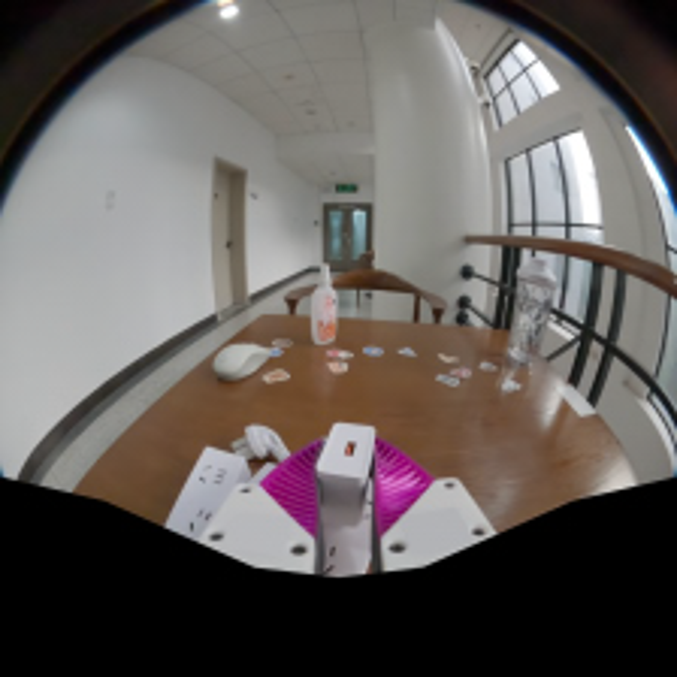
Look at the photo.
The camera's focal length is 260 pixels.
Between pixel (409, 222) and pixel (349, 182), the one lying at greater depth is pixel (349, 182).
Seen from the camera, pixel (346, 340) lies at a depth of 0.54 m.
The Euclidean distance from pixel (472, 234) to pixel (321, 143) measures 4.43 m.
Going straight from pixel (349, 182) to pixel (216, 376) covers 7.72 m.
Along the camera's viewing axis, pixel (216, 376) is 0.39 m out.
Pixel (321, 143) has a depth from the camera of 4.20 m.
